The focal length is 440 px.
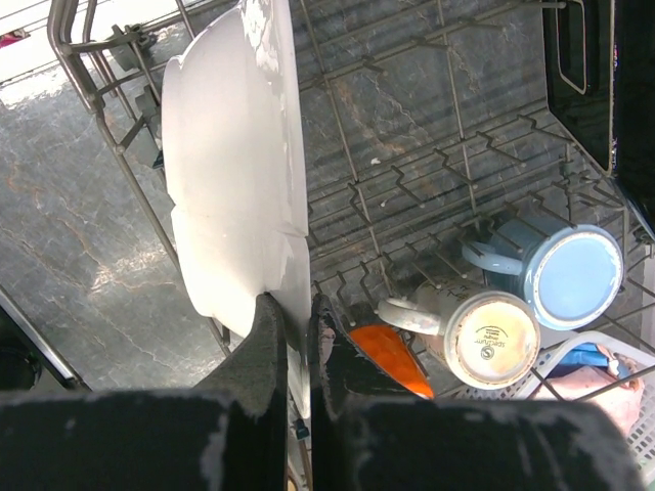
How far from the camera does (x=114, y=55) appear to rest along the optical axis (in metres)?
0.347

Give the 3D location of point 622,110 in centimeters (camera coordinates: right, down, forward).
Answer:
(16.7, -7.6, 25.6)

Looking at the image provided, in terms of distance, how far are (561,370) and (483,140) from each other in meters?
0.302

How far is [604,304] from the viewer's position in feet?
1.400

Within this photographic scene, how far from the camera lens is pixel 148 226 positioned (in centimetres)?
41.8

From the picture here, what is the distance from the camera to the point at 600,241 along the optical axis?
1.342ft

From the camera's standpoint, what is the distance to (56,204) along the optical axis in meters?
0.387

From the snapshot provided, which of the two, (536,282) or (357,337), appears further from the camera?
(357,337)

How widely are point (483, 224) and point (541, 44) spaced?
0.616 feet

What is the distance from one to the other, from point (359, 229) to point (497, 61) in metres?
0.211

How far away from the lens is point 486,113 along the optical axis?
45.4 centimetres

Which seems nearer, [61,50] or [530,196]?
[61,50]

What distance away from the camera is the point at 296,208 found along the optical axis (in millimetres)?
126

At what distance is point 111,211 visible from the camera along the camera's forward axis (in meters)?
0.402

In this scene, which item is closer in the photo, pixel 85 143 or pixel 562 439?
pixel 562 439

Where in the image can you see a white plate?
(231, 174)

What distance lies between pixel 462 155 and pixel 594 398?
0.340 m

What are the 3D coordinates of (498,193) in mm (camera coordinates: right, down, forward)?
(188, -57, 496)
